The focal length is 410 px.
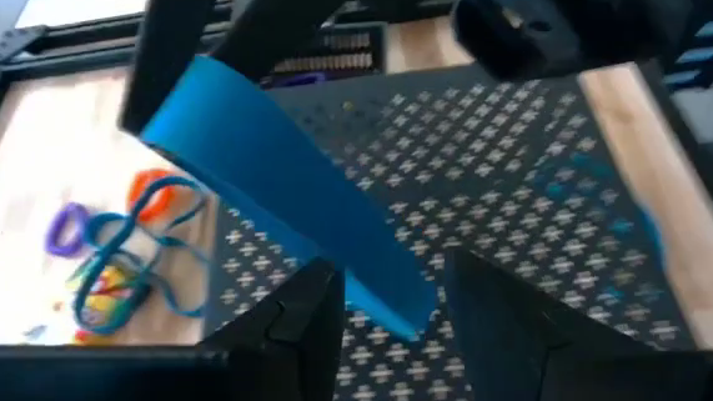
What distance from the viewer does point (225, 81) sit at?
3.33 inches

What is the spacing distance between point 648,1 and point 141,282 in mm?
383

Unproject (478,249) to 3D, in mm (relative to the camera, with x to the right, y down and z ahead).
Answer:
(59, 23, 195)

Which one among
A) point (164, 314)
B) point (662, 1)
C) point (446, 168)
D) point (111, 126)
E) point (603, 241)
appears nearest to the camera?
point (662, 1)

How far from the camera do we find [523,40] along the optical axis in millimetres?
133

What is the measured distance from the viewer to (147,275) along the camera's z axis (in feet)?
1.17

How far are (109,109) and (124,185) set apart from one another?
125 millimetres

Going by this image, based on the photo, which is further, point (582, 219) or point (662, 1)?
point (582, 219)

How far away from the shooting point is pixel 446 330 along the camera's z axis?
17.9 cm

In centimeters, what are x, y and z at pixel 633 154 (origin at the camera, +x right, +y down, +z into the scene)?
(24.8, -4.1, 35.8)

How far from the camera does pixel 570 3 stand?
0.385 ft

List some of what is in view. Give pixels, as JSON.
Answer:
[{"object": "blue band", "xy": [286, 227]}]

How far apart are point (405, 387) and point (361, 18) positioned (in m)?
0.40

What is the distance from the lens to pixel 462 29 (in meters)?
0.15

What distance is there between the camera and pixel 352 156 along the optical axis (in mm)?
231

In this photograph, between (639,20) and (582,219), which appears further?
(582,219)

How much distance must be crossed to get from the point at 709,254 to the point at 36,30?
0.77 m

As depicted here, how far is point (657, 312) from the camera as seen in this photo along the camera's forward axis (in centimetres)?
17.0
